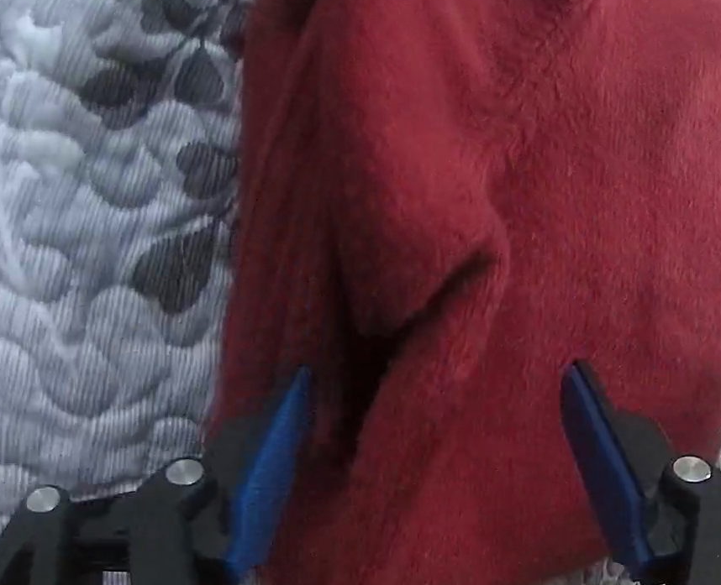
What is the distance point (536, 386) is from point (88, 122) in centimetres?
16.5

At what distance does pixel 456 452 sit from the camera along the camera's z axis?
13.9 centimetres

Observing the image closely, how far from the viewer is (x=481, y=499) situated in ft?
0.47

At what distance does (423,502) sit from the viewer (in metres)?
0.13

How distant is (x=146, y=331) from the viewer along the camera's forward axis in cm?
15.3

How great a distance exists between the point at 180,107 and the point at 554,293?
13.8 cm

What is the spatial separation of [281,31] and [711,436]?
0.717 feet

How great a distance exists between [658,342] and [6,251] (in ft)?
0.70

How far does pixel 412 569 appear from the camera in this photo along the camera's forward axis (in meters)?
0.13

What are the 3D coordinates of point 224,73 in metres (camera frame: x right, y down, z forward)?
(-0.051, -0.077, 0.170)

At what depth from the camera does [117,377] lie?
146mm

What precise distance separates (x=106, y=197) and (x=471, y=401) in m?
0.13

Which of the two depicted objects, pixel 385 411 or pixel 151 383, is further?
pixel 151 383

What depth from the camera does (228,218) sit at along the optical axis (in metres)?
0.17

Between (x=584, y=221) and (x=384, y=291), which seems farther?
(x=584, y=221)

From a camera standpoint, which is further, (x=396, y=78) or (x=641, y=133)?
(x=641, y=133)

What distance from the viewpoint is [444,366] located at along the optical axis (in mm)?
122

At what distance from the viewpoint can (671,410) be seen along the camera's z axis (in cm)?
15.7

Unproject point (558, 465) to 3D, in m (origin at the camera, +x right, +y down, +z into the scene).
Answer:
(0.061, 0.056, 0.149)

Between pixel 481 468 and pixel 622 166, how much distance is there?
107 millimetres

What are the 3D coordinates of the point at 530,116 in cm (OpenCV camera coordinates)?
(5.1, -5.3, 14.3)
